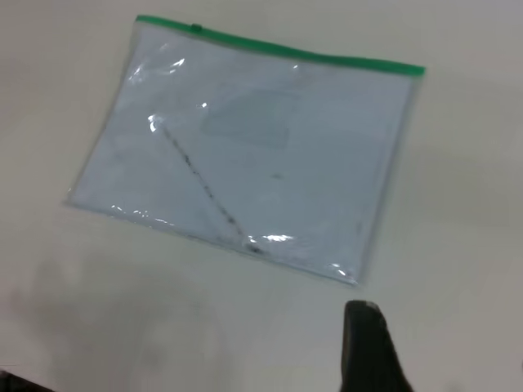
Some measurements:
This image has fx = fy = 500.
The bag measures 30.5 centimeters across.
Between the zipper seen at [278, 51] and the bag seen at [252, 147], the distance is 11.6 centimeters.
